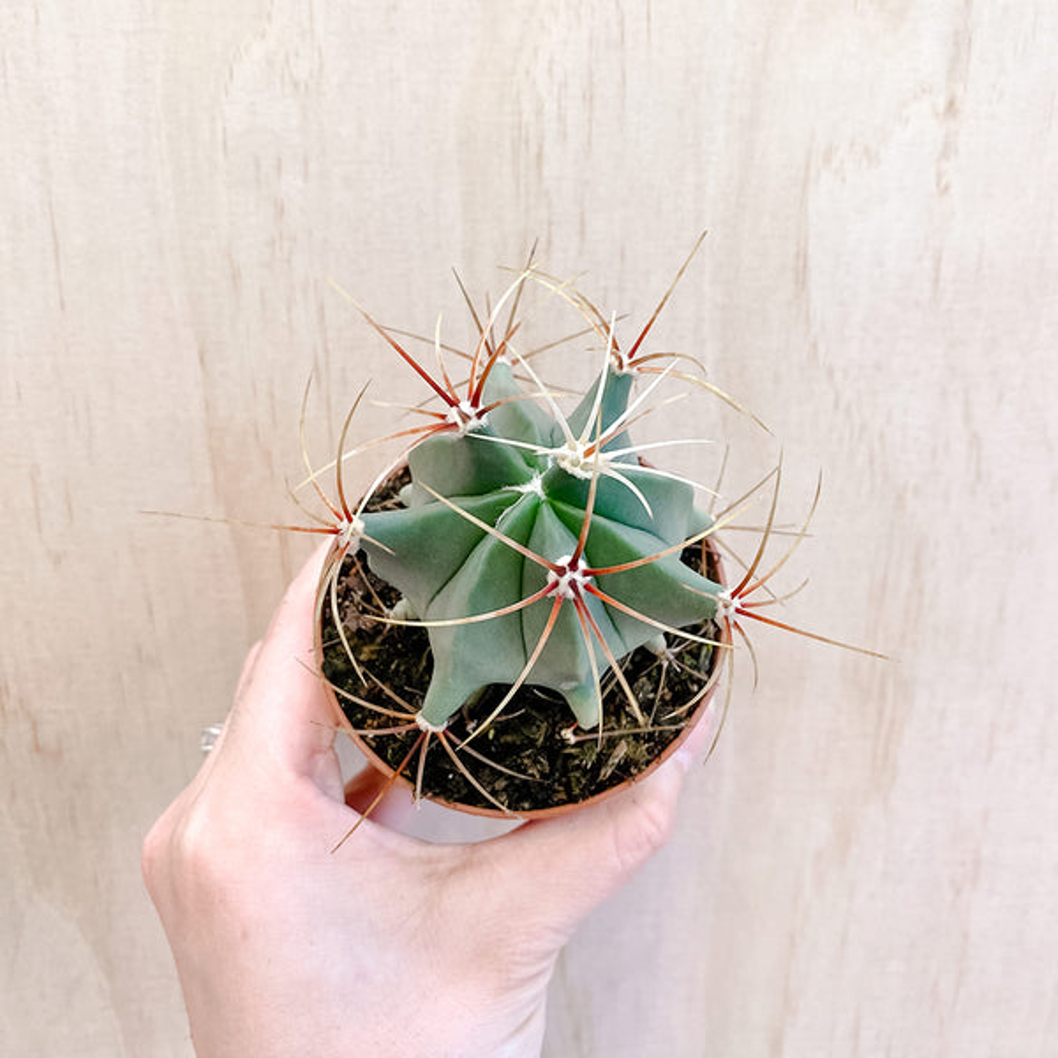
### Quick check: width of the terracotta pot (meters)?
0.077 metres.

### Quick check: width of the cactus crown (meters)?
0.079 metres.

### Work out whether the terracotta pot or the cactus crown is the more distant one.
The terracotta pot.

